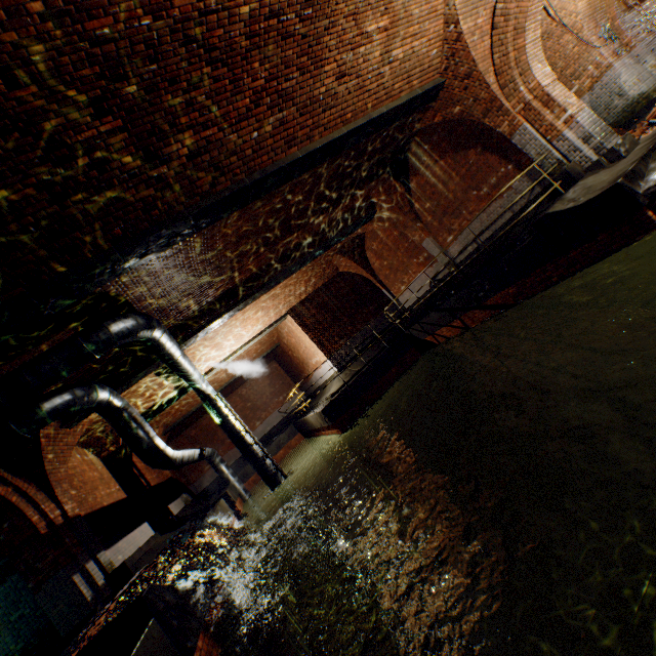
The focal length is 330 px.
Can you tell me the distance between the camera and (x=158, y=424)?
16.5m

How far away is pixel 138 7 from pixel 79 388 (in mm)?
6587

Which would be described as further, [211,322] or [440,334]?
[440,334]

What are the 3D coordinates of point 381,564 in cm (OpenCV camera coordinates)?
(179, 786, 1091)

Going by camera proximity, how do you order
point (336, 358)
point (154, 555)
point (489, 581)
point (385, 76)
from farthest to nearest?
1. point (336, 358)
2. point (154, 555)
3. point (489, 581)
4. point (385, 76)

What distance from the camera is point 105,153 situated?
4133 mm

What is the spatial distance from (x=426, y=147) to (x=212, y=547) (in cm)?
1290

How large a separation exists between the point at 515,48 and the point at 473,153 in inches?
99.0

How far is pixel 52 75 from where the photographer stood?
3.25 metres

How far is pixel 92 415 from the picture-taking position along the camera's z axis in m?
9.77

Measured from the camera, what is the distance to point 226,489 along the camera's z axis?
15.3 m

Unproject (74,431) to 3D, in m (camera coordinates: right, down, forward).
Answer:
(-6.98, 2.83, 9.02)

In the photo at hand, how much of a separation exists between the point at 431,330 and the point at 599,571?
8.06m

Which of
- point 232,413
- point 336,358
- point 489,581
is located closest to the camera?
point 489,581

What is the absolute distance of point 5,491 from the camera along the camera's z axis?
23.0 ft

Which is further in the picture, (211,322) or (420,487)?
(420,487)

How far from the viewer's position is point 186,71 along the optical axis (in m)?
4.10

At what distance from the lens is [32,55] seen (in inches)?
120

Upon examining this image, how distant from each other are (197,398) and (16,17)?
17.0 metres

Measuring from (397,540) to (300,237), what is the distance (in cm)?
1047

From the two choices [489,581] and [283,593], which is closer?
[489,581]

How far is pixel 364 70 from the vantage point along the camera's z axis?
625 cm

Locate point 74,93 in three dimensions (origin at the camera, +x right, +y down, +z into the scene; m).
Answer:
(-2.69, -2.49, 3.48)
